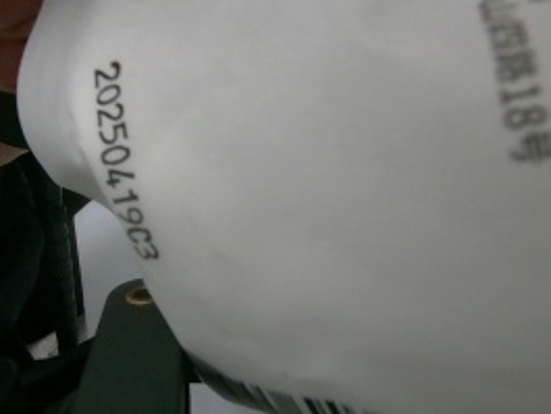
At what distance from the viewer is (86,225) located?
38.8 cm

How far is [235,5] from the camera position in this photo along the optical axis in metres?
0.060

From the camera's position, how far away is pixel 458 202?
50 millimetres

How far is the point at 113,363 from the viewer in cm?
7.5

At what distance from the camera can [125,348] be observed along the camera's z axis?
7.9cm

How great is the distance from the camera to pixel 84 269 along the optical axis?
0.343m

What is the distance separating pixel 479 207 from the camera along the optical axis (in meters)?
0.049

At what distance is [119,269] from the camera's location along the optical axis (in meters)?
0.317
